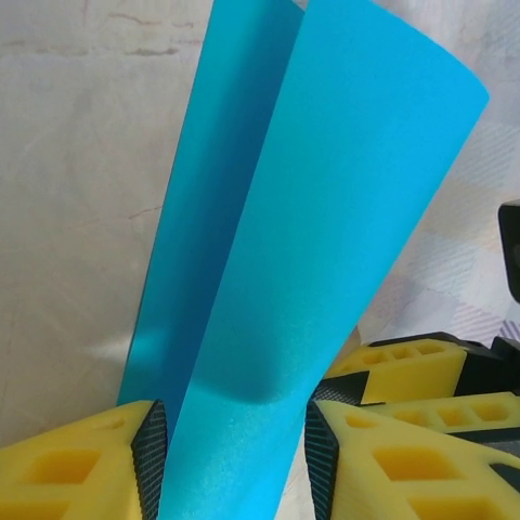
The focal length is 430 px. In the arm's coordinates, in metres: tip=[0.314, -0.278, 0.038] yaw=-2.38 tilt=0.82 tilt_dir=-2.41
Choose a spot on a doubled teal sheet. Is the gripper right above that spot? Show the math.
Doubled teal sheet: pixel (378, 111)
Where the gripper would land: (190, 390)
Offset right in the picture ≈ 0.044 m
Offset up in the picture ≈ 0.060 m
Picture right, in the arm's axes = (cos(yaw), sin(yaw)) = (cos(-2.38), sin(-2.38)) = (-0.724, -0.690)
Picture up, in the arm's axes = (-sin(yaw), cos(yaw)) = (0.690, -0.724)
Move = offset right * picture right + offset up * picture up = 0.044 * (-0.724, -0.690) + 0.060 * (0.690, -0.724) = (0.010, -0.074) m
Goal = tip + move = (0.314, -0.278) + (0.010, -0.074) = (0.324, -0.352) m
Distance to move = sqrt(0.010^2 + (-0.074)^2) = 0.075 m
Lined up (within 0.02 m)? 0.075 >= 0.02, so no
